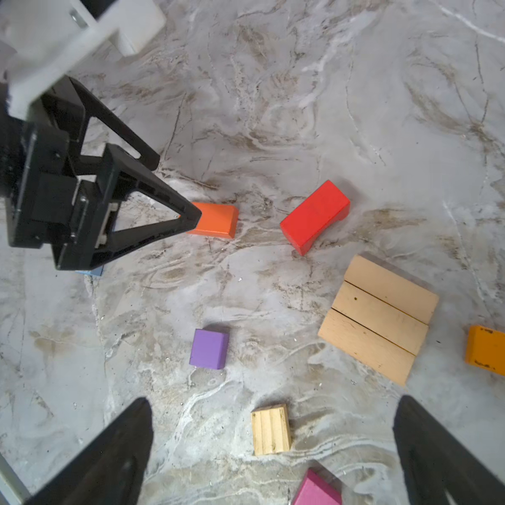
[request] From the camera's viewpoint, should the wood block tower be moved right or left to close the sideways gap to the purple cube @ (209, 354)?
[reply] Left
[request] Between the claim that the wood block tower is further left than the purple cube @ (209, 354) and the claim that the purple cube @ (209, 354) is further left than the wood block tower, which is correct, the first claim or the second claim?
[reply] The second claim
